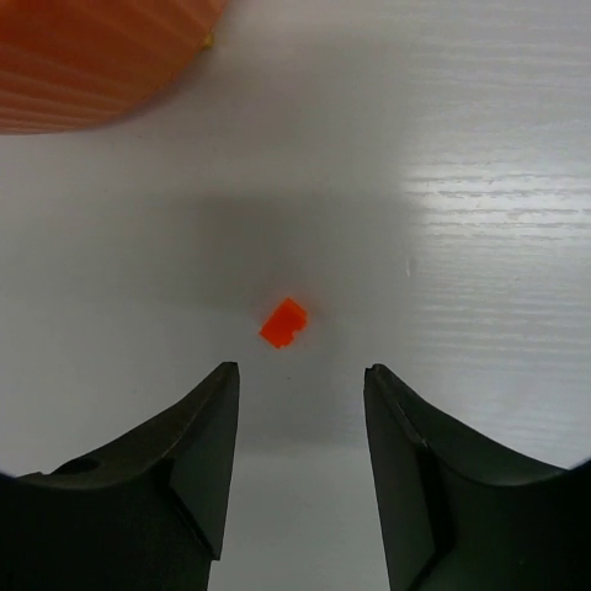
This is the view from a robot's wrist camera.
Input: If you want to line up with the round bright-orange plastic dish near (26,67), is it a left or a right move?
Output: Left.
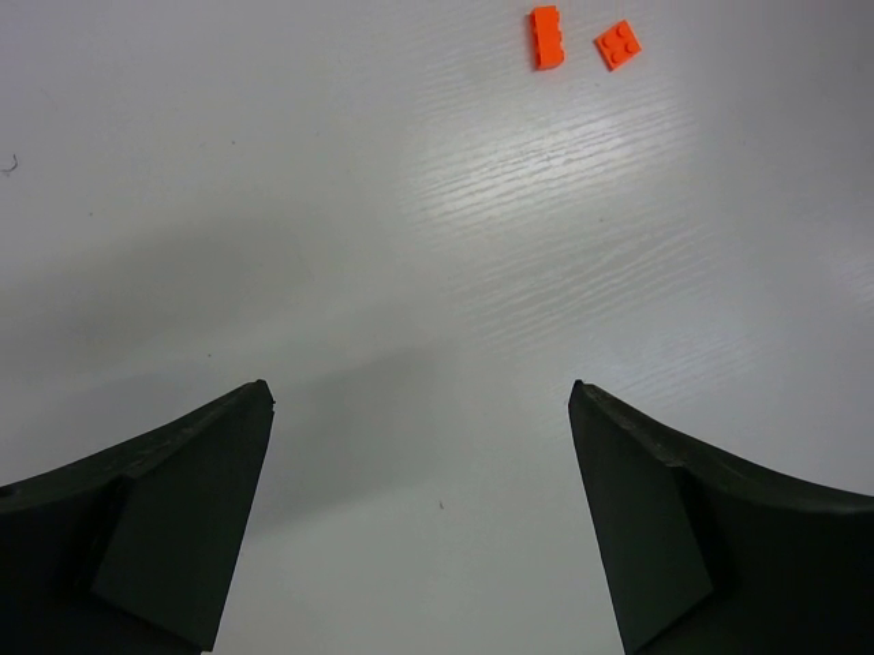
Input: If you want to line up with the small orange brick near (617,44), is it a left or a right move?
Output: Right.
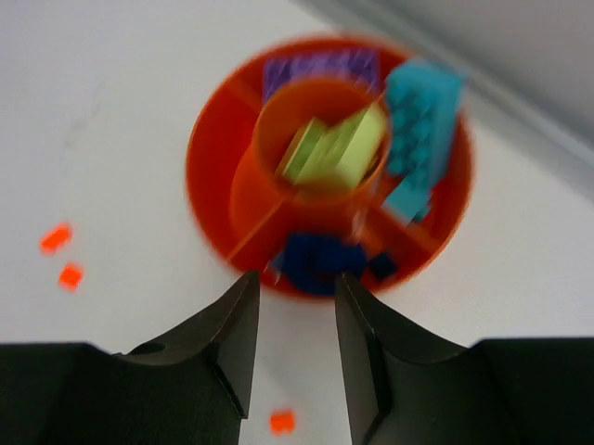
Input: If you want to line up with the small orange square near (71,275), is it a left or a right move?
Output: Left.
